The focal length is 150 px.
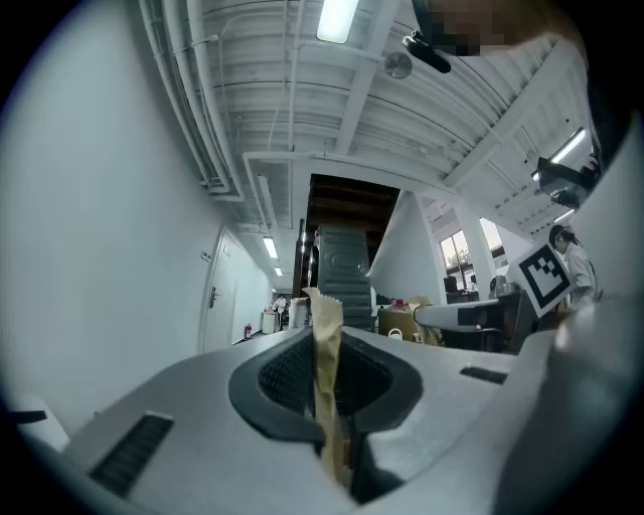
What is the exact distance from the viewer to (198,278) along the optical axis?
5.212ft

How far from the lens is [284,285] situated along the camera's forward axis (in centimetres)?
448.6

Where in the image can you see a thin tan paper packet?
(327, 322)

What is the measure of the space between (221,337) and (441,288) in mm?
3180

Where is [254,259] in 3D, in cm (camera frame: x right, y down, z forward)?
(-168.3, 6.9, 358.1)

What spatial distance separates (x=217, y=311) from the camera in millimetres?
2013

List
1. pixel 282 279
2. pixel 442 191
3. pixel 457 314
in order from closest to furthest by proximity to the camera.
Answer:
pixel 457 314 → pixel 442 191 → pixel 282 279

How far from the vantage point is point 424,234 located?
5.386 ft

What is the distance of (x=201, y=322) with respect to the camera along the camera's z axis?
1587mm

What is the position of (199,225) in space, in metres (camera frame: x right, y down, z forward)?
(-1.481, -0.369, 1.535)

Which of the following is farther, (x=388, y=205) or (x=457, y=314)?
(x=388, y=205)

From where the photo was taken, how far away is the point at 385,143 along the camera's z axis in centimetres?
143.3

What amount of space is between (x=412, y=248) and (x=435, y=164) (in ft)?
4.096

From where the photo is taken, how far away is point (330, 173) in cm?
159.3

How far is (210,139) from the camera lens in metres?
0.978

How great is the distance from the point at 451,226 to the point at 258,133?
12.107 feet

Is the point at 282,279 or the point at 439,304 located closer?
the point at 439,304

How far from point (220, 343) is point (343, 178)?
3.153 meters
